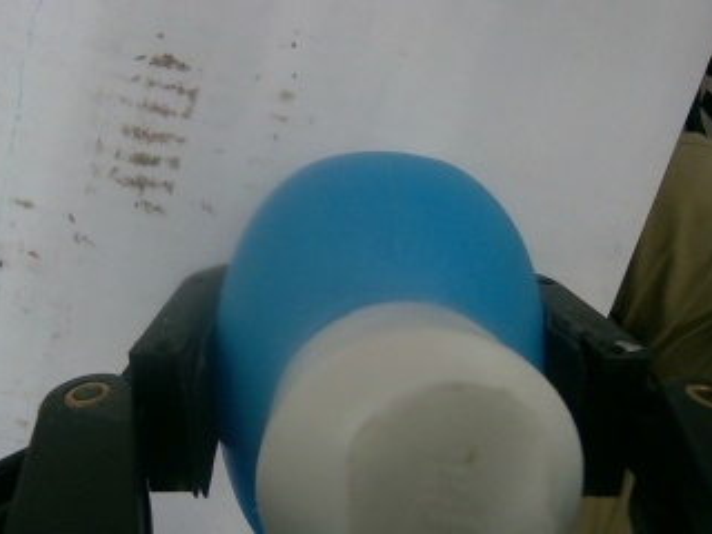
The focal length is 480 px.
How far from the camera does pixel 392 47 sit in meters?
0.22

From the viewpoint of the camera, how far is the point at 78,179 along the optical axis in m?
0.21

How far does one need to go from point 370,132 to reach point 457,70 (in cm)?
4.8

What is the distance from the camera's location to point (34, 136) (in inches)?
8.27

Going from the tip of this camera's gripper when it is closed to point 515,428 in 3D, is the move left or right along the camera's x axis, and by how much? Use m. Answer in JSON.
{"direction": "right", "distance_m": 0.017}

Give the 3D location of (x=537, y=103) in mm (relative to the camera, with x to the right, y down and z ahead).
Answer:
(84, -76, 231)

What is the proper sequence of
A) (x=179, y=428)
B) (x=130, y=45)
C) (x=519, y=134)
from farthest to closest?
(x=519, y=134)
(x=130, y=45)
(x=179, y=428)

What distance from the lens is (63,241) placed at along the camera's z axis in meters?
0.22

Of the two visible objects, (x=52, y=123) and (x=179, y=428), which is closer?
(x=179, y=428)

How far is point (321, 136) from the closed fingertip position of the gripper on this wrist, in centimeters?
13.0

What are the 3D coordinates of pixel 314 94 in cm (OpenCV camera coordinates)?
(-1.9, -7.9, 22.0)

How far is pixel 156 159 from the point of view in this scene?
0.22 meters

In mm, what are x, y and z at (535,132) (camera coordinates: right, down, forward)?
(83, -63, 233)

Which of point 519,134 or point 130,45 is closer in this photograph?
point 130,45

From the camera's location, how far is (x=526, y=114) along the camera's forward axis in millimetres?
231

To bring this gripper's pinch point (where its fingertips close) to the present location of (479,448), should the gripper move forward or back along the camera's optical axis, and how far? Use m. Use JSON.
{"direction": "back", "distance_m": 0.058}

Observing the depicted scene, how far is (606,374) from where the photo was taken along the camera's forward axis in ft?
0.25

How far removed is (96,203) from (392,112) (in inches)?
5.69

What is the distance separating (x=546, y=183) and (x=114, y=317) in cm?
21.8

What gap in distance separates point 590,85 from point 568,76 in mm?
12

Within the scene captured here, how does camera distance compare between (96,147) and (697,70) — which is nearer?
(96,147)

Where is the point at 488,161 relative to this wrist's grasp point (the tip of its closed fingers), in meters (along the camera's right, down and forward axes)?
(0.061, -0.057, 0.119)

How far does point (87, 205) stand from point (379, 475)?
0.701 ft

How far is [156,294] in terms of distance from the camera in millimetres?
226

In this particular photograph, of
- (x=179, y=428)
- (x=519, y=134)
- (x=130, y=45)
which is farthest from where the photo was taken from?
(x=519, y=134)

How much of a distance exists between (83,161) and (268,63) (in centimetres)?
9.6

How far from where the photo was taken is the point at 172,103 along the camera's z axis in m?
0.21
